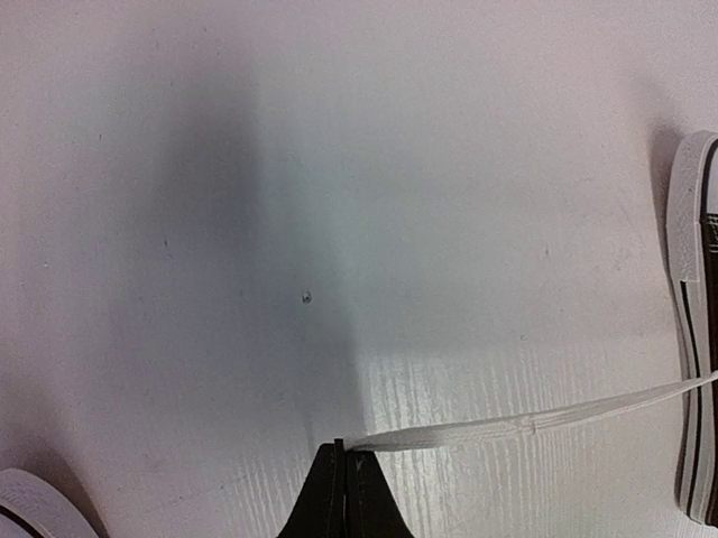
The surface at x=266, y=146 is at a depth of 0.154 metres.
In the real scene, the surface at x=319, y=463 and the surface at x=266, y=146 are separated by 0.124 metres, point to point.
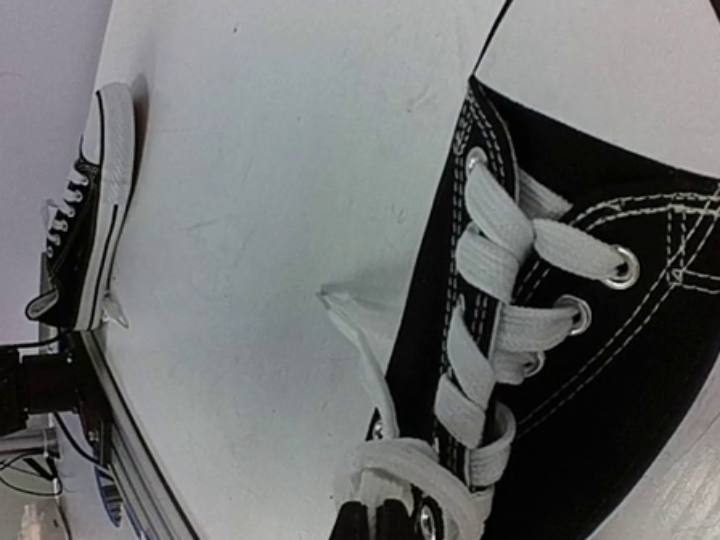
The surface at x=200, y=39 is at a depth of 0.328 metres.
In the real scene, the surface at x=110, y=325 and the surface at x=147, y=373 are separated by 0.110 metres, point to point.
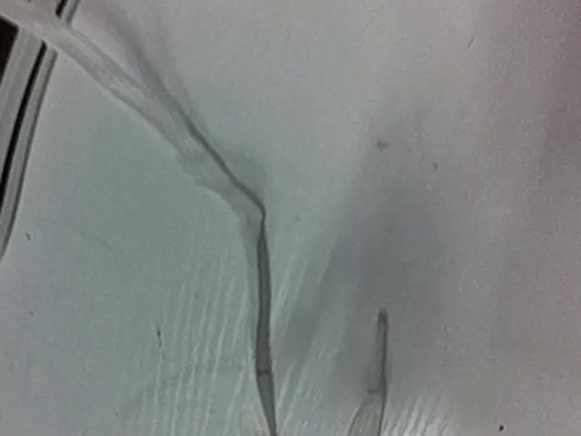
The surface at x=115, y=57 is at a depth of 0.176 metres.
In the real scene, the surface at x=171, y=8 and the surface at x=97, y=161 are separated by 0.057 metres, point to point.
